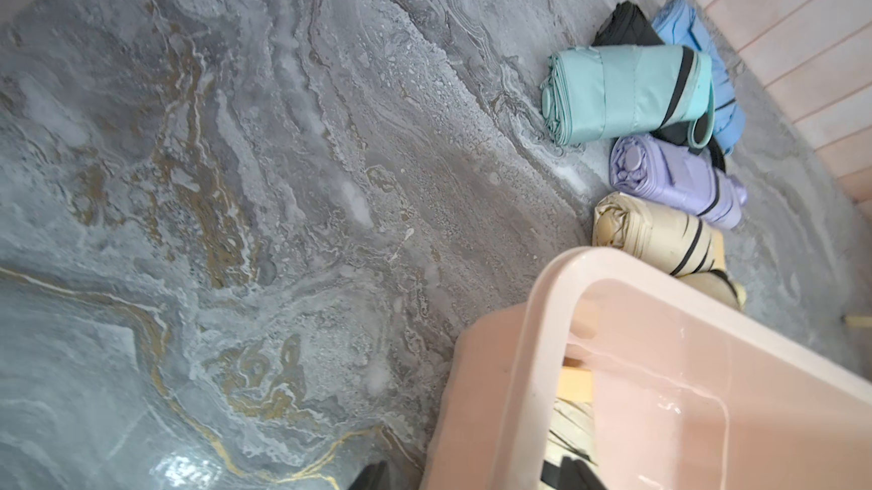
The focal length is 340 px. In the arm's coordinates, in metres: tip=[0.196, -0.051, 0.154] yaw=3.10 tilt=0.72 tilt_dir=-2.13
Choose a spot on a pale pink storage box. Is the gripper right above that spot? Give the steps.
Pale pink storage box: pixel (759, 453)
Spot straight below the gripper: (388, 394)
Offset right in the image ≈ 0.271 m
Offset up in the image ≈ -0.049 m
Image right, in the arm's axes = (cos(yaw), sin(yaw)) = (cos(3.10), sin(3.10)) = (-0.999, 0.042)
Image up, in the arm's axes = (-sin(yaw), cos(yaw)) = (-0.042, -0.999)
Move = offset right · image right + offset up · image up = 0.271 · (-0.999, 0.042) + (-0.049) · (-0.042, -0.999) = (-0.269, 0.060) m
Target = tip + move = (0.196, -0.051) + (-0.269, 0.060) = (-0.073, 0.009) m
Distance to move = √((-0.269)² + 0.060²) = 0.276 m
Lined up (within 0.02 m)? 0.276 ≥ 0.02, so no
